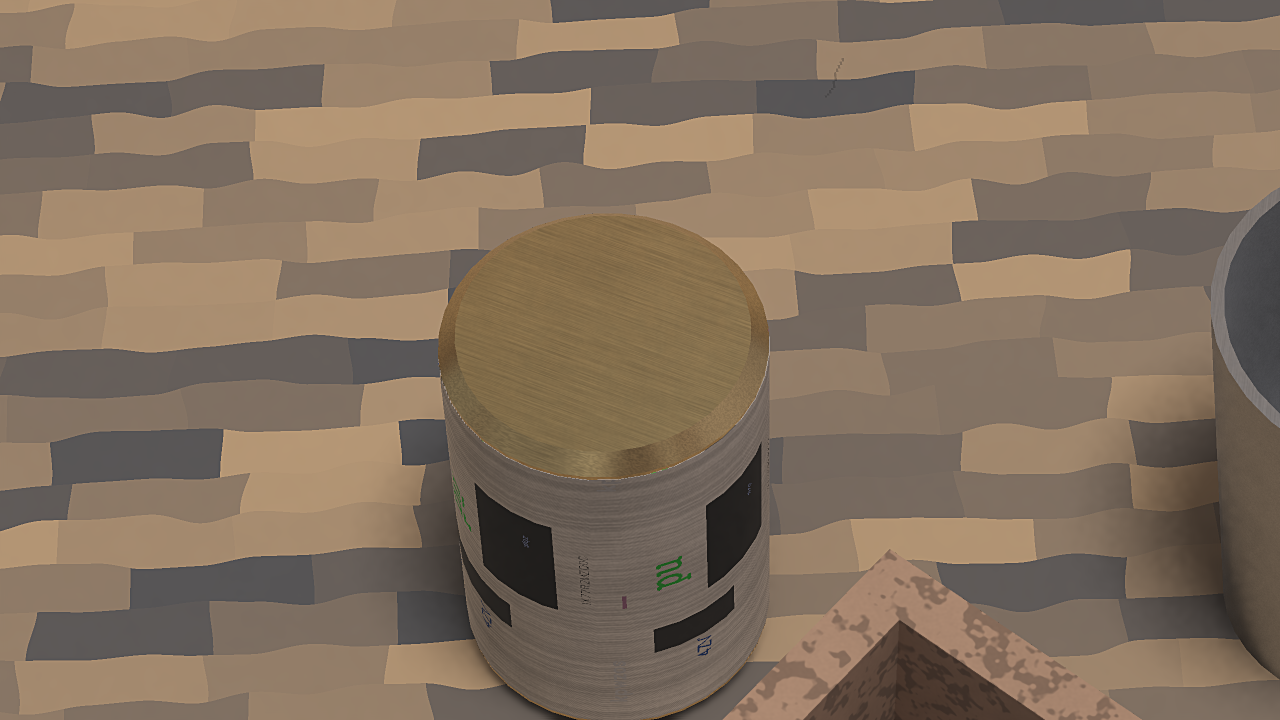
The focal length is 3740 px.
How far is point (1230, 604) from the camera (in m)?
0.902
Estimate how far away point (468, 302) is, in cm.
83.5
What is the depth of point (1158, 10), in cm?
102.9
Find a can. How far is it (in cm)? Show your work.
Location: (610, 463)
Edge pixels: (450, 466), (769, 466)
Apparent size = 769 - 450 = 319 px
Physical size ≈ 7.3 cm
Distance = focal length × physical size / apparent size = 3740 × 7.3 / 319 = 85.6 cm
